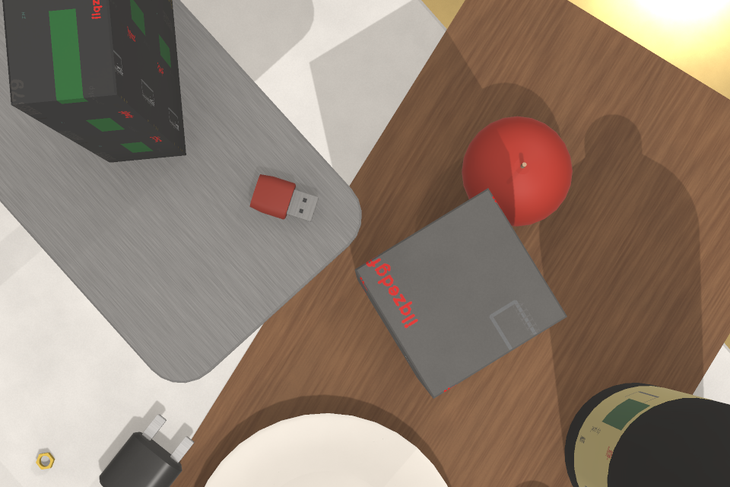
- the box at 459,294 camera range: 26.4 in
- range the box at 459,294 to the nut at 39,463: 13.3 in
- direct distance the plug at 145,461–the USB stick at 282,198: 10.6 in
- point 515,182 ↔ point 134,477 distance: 11.4 in
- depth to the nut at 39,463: 34.4 in
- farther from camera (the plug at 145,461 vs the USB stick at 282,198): The plug
